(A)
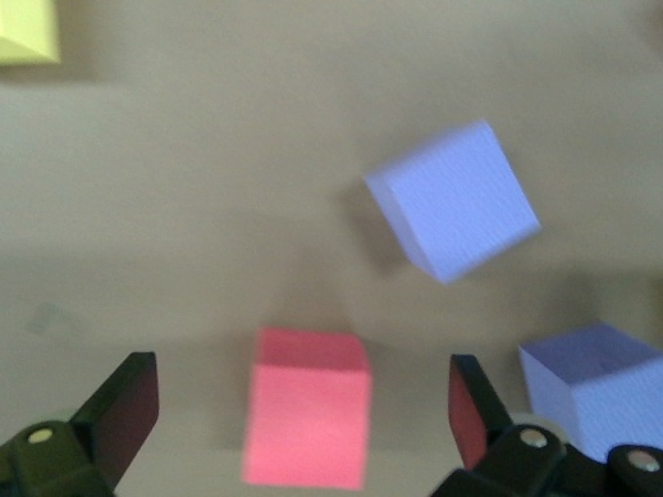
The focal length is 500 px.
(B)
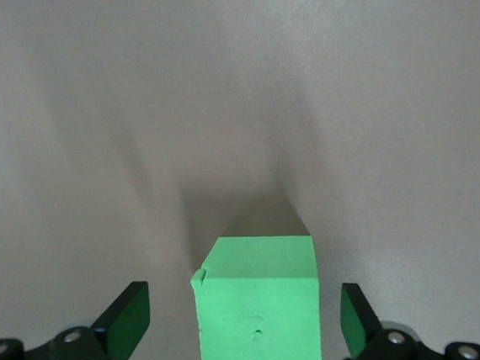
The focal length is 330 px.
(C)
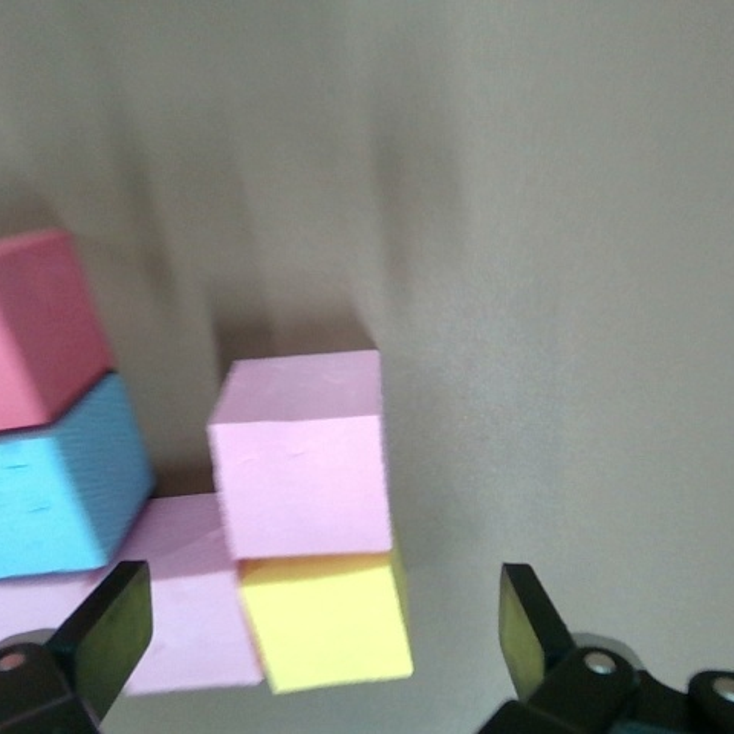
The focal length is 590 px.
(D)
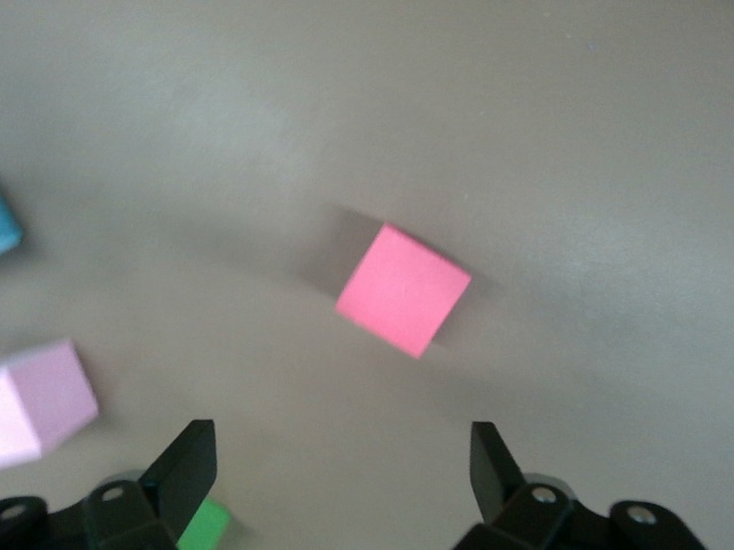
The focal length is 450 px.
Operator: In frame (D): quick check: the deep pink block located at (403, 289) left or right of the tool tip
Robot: Easy: right.
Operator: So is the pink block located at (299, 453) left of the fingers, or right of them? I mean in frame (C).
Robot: Pretty sure it's left.
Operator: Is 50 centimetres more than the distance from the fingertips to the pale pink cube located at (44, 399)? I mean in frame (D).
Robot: Yep
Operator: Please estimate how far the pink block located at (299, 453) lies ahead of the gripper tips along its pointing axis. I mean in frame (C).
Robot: Close to 3.7 centimetres.
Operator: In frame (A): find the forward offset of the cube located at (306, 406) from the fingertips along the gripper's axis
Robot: Still 7.3 centimetres.
